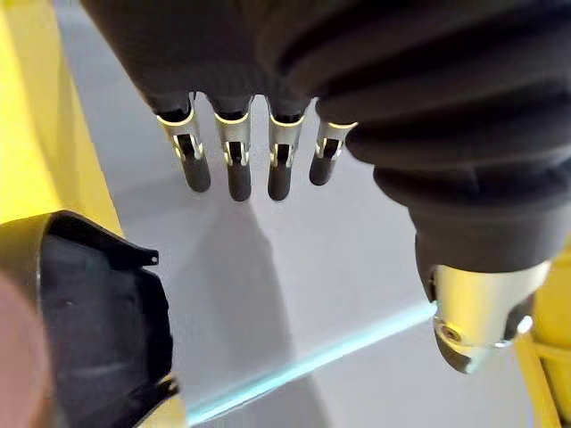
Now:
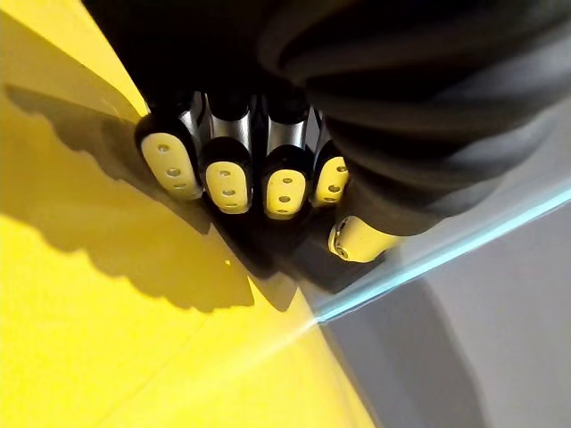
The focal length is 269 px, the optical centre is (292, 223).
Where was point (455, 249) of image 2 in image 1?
[343, 347]
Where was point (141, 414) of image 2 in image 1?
out of view
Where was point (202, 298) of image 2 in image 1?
out of view
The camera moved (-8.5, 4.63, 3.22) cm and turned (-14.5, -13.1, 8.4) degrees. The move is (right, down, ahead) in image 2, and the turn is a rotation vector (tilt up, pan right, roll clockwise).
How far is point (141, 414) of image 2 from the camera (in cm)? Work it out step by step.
In image 1: out of view, so can't triangulate
Depth ≈ 4.5 cm
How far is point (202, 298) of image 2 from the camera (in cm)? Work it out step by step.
In image 1: out of view, so can't triangulate
Depth ≈ 7.5 cm
